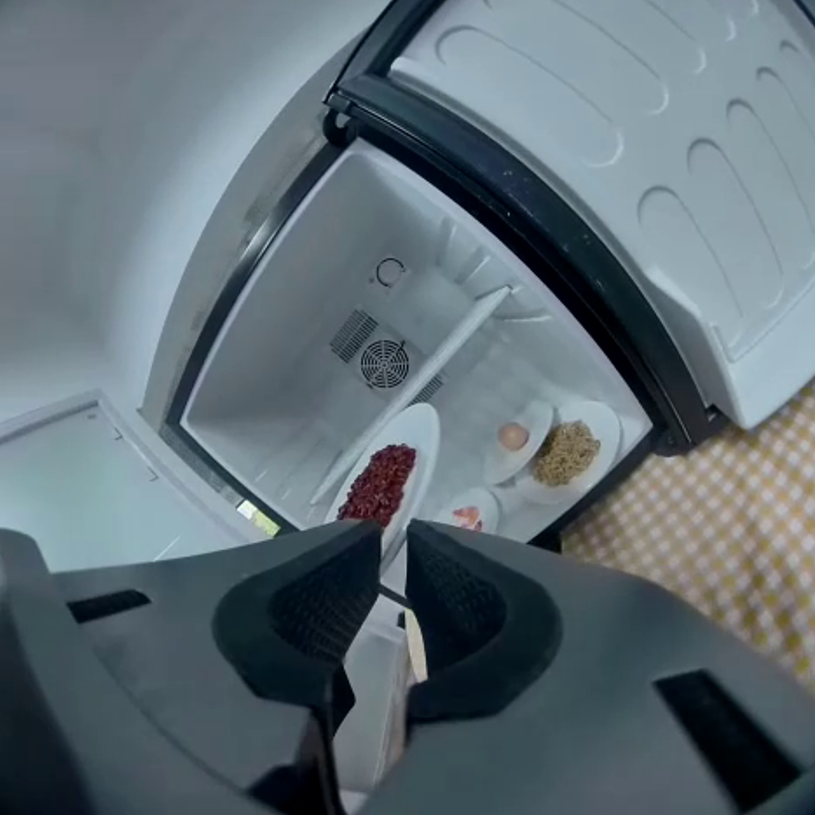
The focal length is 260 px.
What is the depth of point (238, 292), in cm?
23.1
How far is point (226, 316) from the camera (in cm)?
23.9
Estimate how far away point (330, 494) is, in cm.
36.1
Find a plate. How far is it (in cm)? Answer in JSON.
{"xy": [602, 421], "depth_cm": 27.0}
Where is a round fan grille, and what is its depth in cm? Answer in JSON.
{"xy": [384, 365], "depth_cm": 43.7}
